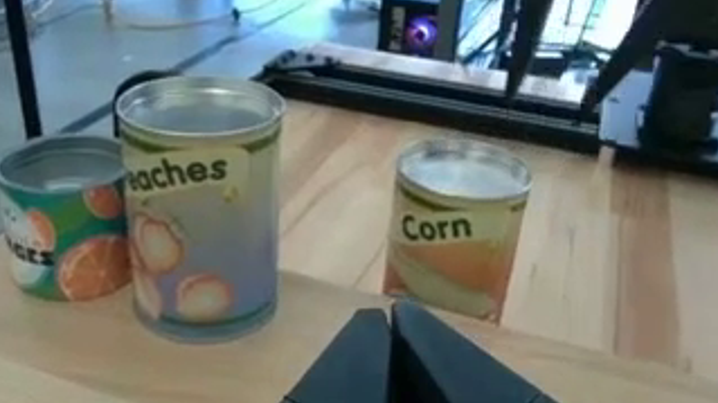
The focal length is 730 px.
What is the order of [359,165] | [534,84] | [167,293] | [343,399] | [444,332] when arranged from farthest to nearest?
[534,84], [359,165], [167,293], [444,332], [343,399]

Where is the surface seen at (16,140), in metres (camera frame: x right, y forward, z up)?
(-1.194, 2.473, 0.211)

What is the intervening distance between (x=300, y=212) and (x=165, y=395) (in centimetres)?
24.2

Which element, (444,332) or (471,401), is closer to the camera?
(471,401)

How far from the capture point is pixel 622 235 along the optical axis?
1.712 feet

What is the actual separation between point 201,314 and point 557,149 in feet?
1.383

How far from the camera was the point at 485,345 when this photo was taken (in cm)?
33.3

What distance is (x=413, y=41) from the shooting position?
2.654 metres

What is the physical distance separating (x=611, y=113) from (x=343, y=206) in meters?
0.292

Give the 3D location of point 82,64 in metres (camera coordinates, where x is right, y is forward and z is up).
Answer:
(-1.198, 3.086, 0.592)

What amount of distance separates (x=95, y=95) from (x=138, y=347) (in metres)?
2.671

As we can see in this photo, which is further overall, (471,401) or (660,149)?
(660,149)

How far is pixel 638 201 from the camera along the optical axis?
571mm

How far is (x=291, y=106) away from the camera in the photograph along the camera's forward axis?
2.285ft

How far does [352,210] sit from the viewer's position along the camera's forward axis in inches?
20.65

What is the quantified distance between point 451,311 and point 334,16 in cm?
346.4

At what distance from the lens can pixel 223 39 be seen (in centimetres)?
347.1

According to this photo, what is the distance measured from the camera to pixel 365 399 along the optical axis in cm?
7.4

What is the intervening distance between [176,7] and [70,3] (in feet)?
1.881

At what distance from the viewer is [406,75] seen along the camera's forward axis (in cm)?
75.7

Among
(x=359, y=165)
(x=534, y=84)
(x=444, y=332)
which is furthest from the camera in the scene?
(x=534, y=84)

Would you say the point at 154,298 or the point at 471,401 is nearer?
the point at 471,401

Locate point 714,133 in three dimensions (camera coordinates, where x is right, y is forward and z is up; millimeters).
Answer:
(304, 642, 58)
